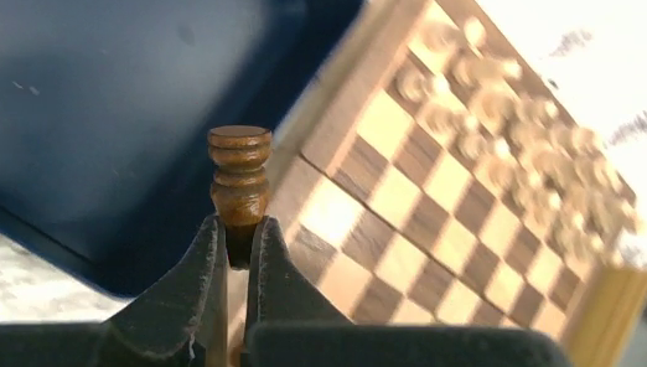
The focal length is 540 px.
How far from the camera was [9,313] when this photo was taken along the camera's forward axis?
0.794 feet

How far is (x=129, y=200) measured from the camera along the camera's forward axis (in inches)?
10.27

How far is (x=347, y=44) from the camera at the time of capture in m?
0.304

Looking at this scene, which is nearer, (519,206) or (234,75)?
(234,75)

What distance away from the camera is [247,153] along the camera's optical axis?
0.436 feet

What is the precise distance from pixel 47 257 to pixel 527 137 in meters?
0.295

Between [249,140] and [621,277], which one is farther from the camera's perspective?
[621,277]

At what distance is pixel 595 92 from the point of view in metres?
0.448

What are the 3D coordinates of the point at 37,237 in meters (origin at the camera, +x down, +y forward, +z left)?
(0.024, 0.225, 0.126)

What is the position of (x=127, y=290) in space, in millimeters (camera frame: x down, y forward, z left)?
(47, 231, 87)

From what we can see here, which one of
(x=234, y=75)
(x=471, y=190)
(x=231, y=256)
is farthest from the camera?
(x=471, y=190)

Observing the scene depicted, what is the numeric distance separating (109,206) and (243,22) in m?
0.117

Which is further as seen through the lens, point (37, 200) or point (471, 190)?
point (471, 190)

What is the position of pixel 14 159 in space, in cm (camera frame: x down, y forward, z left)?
(-1.1, 23.0, 14.0)

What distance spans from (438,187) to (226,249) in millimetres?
242

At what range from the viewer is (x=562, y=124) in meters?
0.389

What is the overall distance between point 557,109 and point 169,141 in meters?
0.270

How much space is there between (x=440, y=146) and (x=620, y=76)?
22.7 centimetres

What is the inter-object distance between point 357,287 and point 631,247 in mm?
322

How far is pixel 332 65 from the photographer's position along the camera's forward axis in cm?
30.2

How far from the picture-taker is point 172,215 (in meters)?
0.267

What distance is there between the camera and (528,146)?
37.5cm

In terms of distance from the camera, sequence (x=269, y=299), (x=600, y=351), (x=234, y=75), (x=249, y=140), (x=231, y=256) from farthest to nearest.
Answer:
(x=600, y=351) → (x=234, y=75) → (x=249, y=140) → (x=231, y=256) → (x=269, y=299)
